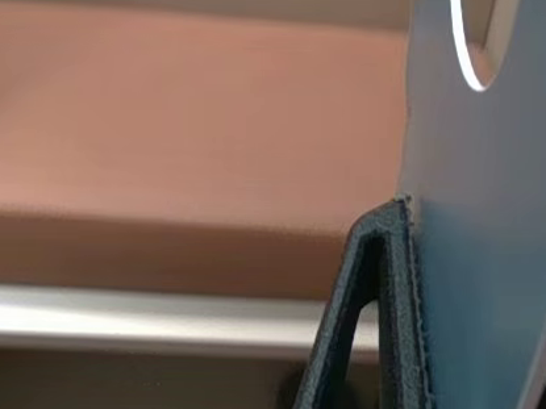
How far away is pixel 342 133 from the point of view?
881 mm

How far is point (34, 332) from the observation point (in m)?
0.750

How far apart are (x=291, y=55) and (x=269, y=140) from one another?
193 millimetres

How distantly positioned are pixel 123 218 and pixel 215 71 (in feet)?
0.906

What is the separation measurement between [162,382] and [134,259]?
437mm

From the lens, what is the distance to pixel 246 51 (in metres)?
1.014

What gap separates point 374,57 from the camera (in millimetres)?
1033

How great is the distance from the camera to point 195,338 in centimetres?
75.4

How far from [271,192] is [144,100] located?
0.200 m

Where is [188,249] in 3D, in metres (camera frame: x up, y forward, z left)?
(-0.042, 0.764, 0.074)

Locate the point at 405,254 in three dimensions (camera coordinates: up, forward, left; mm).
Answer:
(-8, 123, -20)

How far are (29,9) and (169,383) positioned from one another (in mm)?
511

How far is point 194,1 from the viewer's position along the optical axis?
1096mm

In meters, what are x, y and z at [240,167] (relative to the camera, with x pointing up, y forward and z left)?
(0.033, 0.813, 0.030)

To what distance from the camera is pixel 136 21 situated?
3.451 ft

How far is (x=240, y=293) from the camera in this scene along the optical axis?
0.794m

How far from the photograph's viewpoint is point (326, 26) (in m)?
1.095
